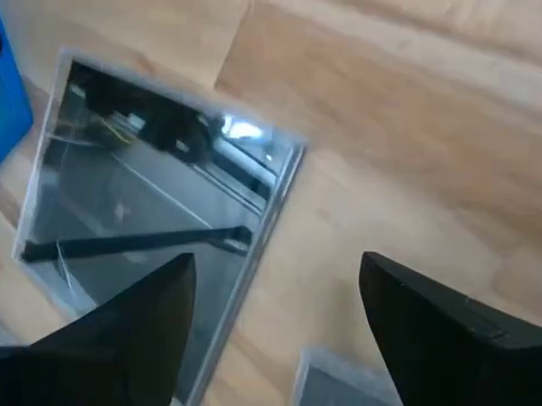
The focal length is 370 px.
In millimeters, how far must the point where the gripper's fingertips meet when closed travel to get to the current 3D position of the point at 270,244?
29

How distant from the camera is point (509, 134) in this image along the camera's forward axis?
105 mm

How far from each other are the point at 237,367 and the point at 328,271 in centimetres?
5.6

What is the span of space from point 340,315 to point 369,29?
0.096 metres

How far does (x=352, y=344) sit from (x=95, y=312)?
0.089 meters

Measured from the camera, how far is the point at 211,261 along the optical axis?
151 millimetres

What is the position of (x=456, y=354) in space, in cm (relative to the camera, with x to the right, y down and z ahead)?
(3.3, 2.7, 6.7)

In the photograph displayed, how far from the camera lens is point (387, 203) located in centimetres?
12.0

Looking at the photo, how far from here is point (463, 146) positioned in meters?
0.110

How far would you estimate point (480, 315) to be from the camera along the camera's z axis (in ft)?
0.227

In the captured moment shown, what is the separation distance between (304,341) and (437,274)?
0.051 metres

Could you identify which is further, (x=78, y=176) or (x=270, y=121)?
(x=78, y=176)

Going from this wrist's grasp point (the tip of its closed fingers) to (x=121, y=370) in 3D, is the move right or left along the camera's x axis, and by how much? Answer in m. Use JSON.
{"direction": "left", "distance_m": 0.026}

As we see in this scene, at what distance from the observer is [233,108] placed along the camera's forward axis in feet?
0.479

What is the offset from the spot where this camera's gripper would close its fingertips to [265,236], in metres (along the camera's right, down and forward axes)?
(-0.005, -0.006, 0.030)

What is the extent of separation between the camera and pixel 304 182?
0.132 metres

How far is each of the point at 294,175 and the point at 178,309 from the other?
6.8 centimetres

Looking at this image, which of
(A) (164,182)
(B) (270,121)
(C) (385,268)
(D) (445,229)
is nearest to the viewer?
(C) (385,268)

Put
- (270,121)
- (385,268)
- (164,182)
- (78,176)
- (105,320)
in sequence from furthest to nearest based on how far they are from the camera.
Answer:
(78,176) → (164,182) → (270,121) → (385,268) → (105,320)

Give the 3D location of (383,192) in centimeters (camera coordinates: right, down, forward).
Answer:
(3.6, -0.3, 12.0)

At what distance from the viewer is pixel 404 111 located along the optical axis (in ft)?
0.385

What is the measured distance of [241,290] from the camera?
14.4 centimetres

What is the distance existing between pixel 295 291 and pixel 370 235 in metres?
0.034

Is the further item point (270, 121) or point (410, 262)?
point (270, 121)

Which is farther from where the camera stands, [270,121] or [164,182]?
[164,182]

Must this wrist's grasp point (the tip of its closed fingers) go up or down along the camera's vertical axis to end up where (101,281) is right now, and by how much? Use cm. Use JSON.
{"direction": "down", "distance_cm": 2.2}

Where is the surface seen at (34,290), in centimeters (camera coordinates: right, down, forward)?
(-14.3, 5.3, 21.0)
